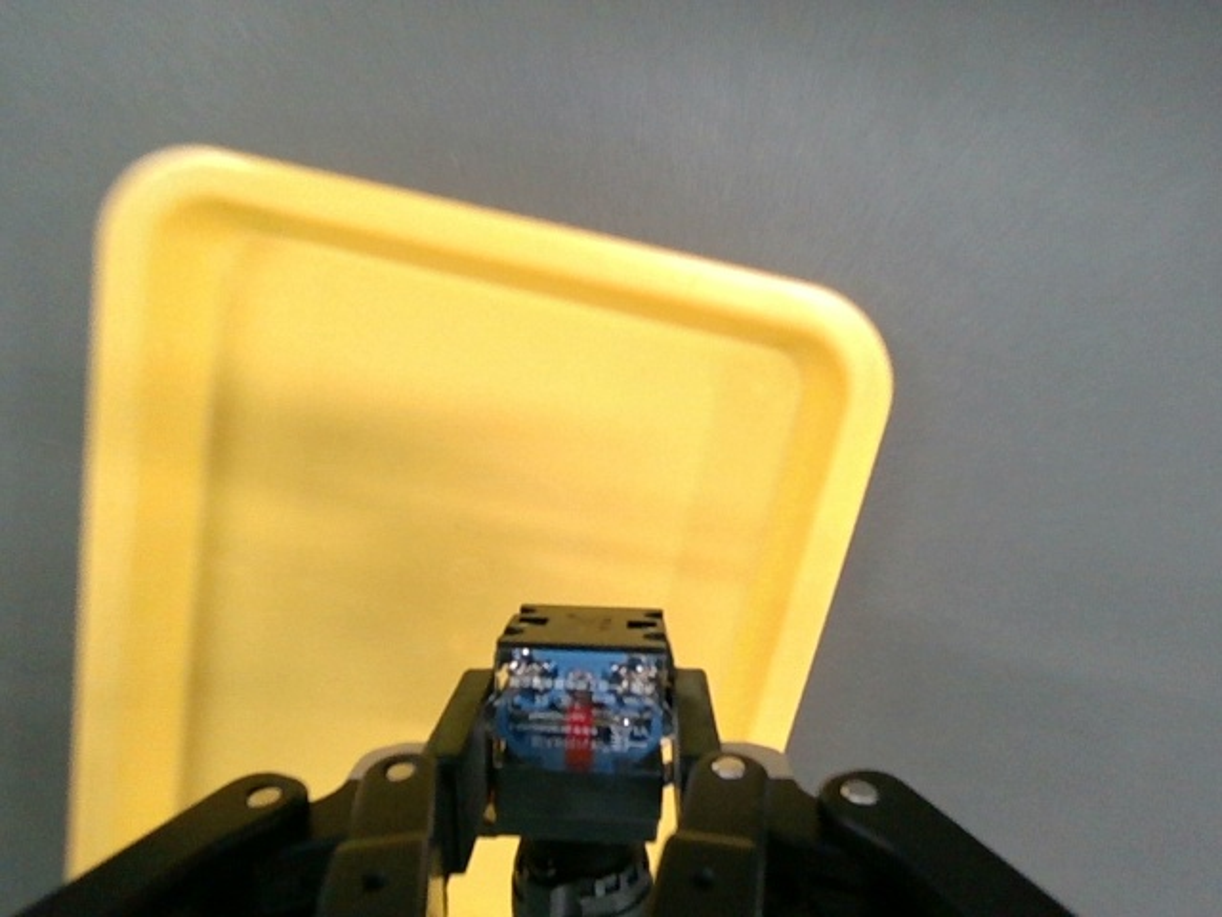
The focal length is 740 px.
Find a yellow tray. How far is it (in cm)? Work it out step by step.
Location: (392, 415)
Opposite edges: (84, 508), (847, 544)
Apparent size = √((847 − 84)² + (544 − 508)²) = 764 px
Real size ≈ 27.0 cm
Distance = focal length × real size ÷ apparent size = 740 × 27.0 ÷ 764 = 26.2 cm
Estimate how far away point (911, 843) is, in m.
0.096
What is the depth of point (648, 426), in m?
0.279
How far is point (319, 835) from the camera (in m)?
0.108
